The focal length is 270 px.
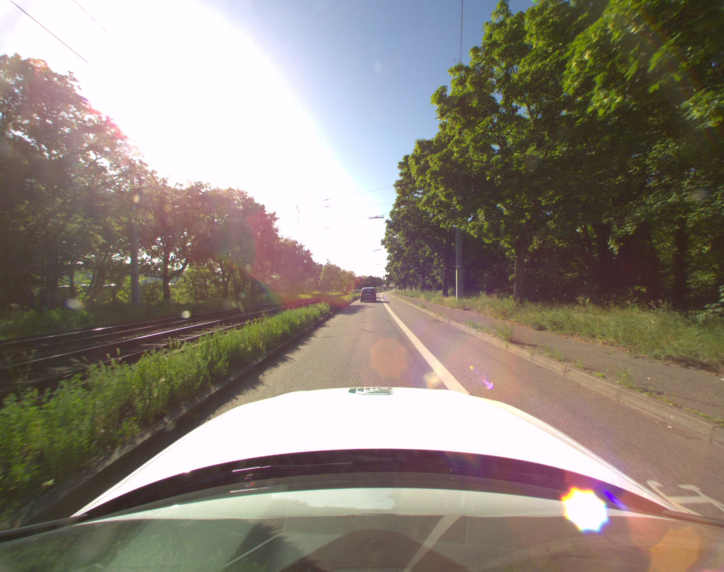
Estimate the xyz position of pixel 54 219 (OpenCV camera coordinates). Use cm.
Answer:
(-1635, -336, 1415)

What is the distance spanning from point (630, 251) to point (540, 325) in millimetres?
13326

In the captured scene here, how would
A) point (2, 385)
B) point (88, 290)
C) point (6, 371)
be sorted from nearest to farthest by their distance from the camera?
point (2, 385), point (6, 371), point (88, 290)

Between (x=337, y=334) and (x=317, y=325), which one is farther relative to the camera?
(x=317, y=325)

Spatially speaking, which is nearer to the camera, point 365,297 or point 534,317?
point 534,317

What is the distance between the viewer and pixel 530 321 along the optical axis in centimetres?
876

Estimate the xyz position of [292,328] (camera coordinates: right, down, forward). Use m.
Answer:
(-2.29, 1.34, 8.26)

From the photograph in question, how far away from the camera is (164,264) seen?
30.6 metres

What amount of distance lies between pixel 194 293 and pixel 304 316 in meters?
36.1

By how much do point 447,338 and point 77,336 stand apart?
37.1 feet

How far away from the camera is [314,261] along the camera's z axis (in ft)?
203

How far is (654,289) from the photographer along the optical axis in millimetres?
18249

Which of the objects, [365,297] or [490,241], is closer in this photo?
[490,241]

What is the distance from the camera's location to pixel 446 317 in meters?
12.3

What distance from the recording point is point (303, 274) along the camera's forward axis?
6126cm

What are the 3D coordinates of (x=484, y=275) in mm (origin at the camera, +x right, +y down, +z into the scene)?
(10288, -766, 23770)

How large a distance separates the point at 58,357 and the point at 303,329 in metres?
5.45

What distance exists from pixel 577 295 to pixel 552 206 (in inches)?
448

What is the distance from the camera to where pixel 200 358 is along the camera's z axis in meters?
4.27

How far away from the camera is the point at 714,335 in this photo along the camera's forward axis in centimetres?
464

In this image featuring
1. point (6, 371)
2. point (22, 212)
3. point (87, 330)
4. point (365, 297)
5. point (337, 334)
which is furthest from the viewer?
point (365, 297)

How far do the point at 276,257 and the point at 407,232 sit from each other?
23413 mm

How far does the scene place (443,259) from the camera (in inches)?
917
